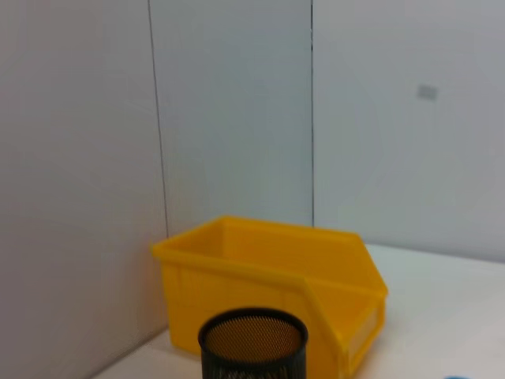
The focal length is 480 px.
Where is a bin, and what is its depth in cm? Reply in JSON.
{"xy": [268, 277], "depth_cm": 43.6}
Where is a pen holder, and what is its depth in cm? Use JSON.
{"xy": [252, 345], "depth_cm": 39.9}
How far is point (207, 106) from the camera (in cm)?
63.5
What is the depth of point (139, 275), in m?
0.548
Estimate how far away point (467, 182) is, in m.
0.778
